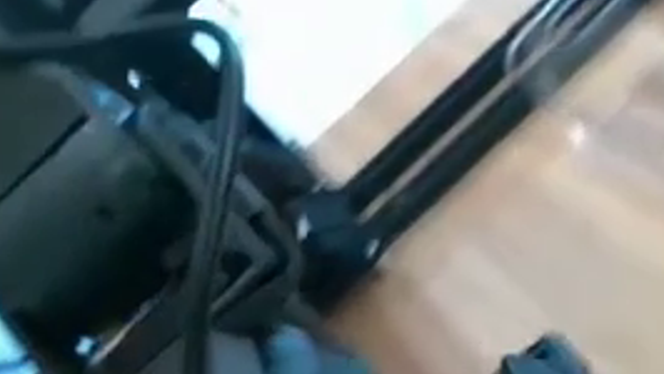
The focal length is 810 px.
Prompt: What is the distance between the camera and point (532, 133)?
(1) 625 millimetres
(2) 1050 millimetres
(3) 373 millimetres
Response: 1

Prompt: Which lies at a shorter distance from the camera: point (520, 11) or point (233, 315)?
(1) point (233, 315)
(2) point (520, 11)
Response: 1

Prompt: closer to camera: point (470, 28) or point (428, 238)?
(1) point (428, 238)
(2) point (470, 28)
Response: 1

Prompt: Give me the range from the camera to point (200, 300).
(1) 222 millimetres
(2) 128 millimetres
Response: 1

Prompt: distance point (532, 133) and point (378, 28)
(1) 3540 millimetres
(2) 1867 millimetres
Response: 2

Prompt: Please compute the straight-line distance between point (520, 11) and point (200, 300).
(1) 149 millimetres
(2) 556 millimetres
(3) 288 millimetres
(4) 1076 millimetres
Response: 2

